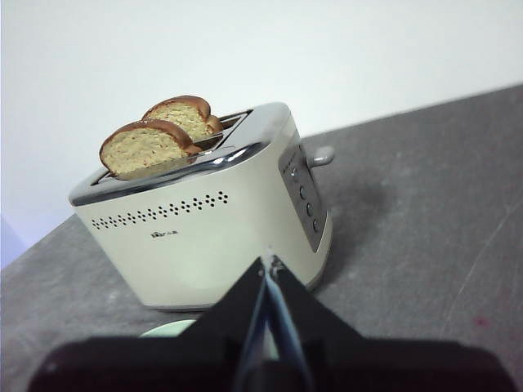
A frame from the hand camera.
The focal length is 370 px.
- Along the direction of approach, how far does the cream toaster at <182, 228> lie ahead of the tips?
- 20 cm
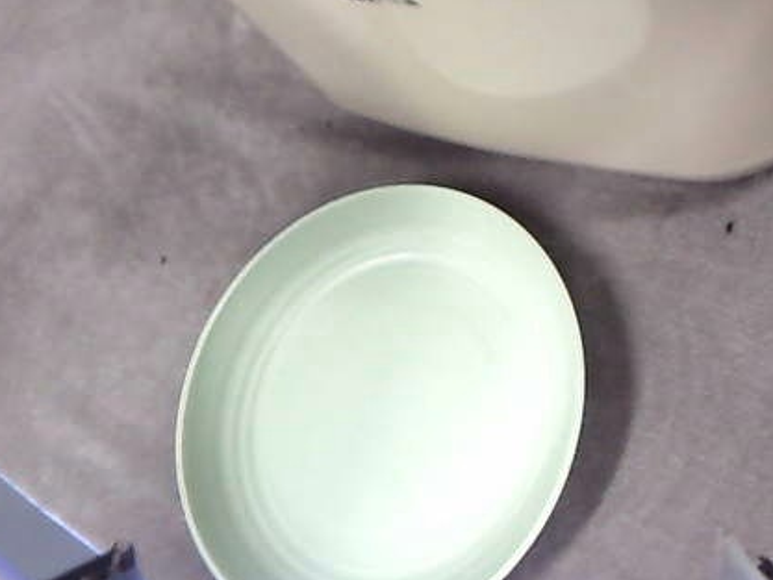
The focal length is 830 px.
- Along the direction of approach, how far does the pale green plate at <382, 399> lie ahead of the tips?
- 23 cm
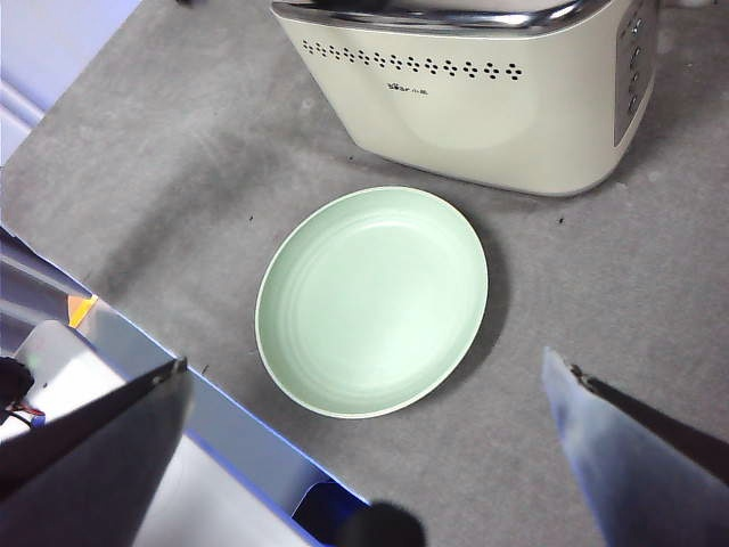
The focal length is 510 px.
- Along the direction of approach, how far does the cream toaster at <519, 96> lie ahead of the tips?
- 21 cm
